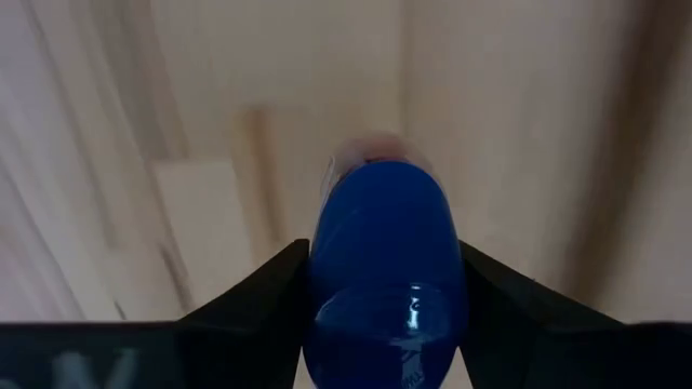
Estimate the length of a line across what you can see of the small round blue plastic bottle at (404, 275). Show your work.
Physical size ≈ 3.6 cm
Opposite edges: (309, 275), (463, 275)
Apparent size = 463 - 309 = 154 px
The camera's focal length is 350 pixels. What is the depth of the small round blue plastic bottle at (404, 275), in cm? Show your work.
Depth = focal length · physical size / apparent size = 350 · 3.6 / 154 = 8.2 cm
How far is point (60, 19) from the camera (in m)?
0.15
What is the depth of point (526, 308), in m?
0.07
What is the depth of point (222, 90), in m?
0.17
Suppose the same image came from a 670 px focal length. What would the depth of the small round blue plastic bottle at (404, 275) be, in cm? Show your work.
Depth = focal length · physical size / apparent size = 670 · 3.6 / 154 = 15.7 cm
